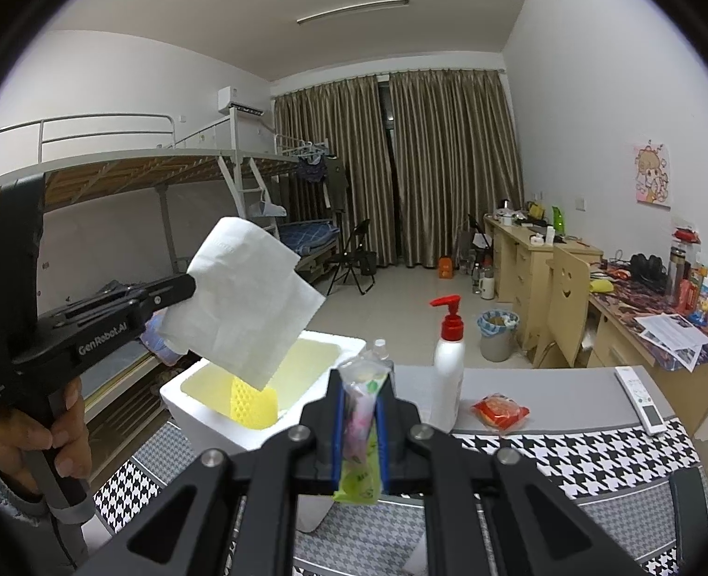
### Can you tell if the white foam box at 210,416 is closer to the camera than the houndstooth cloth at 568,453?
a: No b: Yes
b

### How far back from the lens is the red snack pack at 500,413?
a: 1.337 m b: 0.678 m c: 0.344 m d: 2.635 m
c

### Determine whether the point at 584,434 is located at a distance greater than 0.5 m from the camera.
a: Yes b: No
b

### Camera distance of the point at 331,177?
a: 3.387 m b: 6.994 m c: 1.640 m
a

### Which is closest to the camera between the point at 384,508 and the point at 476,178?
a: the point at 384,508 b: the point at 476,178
a

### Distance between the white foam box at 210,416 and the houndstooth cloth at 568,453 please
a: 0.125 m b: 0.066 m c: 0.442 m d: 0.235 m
c

